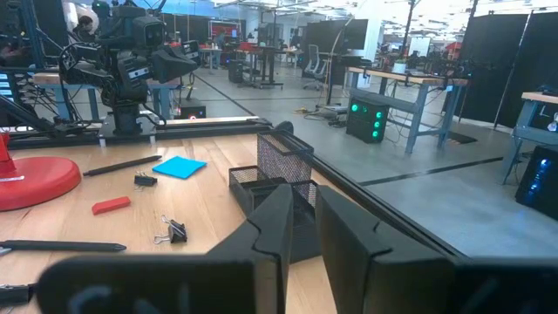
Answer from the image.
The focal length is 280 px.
For someone looking through this camera's viewfinder, is the binder clip at (177, 235) on their right or left? Answer: Left.
Turn this picture through a full turn: is the binder clip at (177, 235) then on the left or right of it? Answer: Left.
Would nudging the small red rectangular block at (105, 206) a little to the right in the camera's view make the gap between the small red rectangular block at (105, 206) and the gripper larger or smaller? Answer: Smaller.
For someone facing the lens head-on, which arm, right or left, would have to reach across their body to touch the small red rectangular block at (105, 206)? Answer: Left.
